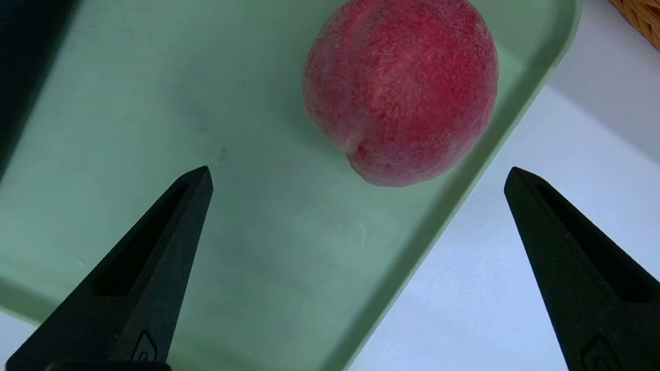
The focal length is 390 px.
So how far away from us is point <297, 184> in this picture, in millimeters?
approximately 186 mm
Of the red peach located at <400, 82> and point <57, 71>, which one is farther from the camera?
point <57, 71>
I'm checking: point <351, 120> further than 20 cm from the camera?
no
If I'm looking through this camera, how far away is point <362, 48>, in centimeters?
approximately 12 cm
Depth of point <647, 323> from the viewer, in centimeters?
approximately 7 cm
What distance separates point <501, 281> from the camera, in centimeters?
approximately 21 cm
